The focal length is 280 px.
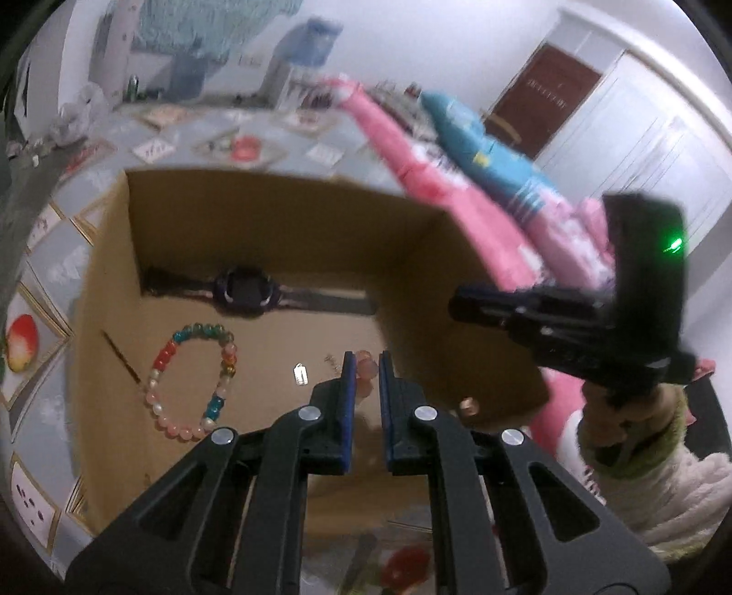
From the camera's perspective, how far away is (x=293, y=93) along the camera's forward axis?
1.487 metres

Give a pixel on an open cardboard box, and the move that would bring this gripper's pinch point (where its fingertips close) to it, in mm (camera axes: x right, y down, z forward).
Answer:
(275, 206), offset (-76, -105, 84)

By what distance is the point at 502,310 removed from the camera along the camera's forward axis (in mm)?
169

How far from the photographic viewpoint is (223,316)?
223 millimetres

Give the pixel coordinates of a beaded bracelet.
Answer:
(192, 379)

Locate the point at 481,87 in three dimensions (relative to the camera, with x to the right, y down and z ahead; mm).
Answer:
(1108, -1995, 2045)

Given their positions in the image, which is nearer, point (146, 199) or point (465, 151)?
point (146, 199)

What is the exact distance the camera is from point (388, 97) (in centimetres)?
71.4

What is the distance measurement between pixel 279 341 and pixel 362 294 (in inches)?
4.47

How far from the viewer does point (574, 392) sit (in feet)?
1.167

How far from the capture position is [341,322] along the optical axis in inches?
11.04

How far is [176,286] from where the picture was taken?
0.697ft

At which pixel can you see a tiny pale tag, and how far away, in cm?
(298, 374), 22.8 cm

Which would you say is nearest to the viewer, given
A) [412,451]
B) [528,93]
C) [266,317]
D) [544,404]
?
[412,451]

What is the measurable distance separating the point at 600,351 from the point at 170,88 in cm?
223.3

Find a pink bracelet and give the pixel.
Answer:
(364, 372)

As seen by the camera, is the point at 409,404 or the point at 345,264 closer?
the point at 409,404

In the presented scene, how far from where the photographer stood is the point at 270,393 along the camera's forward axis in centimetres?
20.6

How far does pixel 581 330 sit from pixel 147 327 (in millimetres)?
313

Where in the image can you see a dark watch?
[247, 297]

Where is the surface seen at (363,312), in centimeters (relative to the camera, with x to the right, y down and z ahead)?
(-0.5, 2.3, 30.1)

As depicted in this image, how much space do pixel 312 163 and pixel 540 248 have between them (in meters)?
0.581
